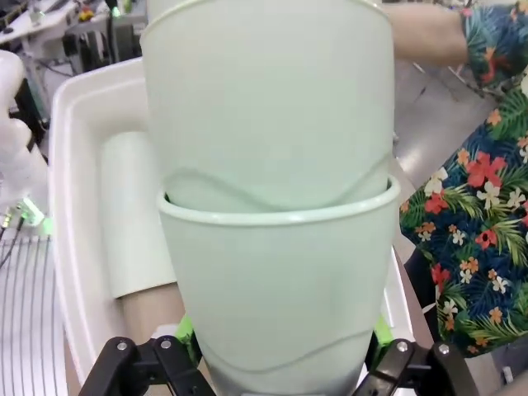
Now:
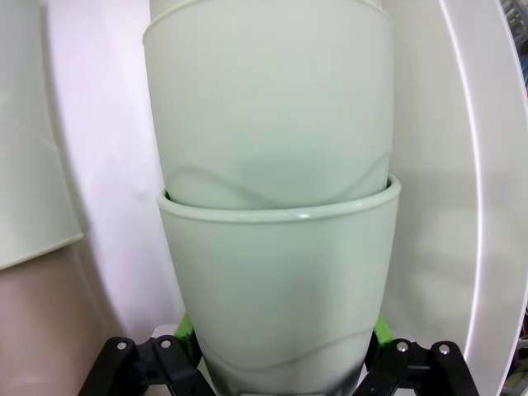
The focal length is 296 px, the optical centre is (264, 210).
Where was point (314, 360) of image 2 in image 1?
moved
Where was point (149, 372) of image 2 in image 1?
on the gripper
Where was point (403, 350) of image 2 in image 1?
on the gripper
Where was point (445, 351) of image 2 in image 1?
on the gripper
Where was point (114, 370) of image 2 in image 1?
on the gripper
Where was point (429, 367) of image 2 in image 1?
on the gripper
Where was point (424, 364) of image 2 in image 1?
on the gripper
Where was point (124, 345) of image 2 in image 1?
on the gripper
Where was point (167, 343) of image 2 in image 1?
on the gripper
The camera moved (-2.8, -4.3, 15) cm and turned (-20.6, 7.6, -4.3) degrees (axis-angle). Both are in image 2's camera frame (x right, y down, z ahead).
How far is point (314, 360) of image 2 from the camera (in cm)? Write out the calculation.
Same point in image 1: it moved, so can't triangulate
Depth by eye: about 8.2 cm
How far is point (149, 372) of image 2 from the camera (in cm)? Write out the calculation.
Same point in image 1: it moves with the camera, so can't triangulate
Depth by eye: about 8.9 cm
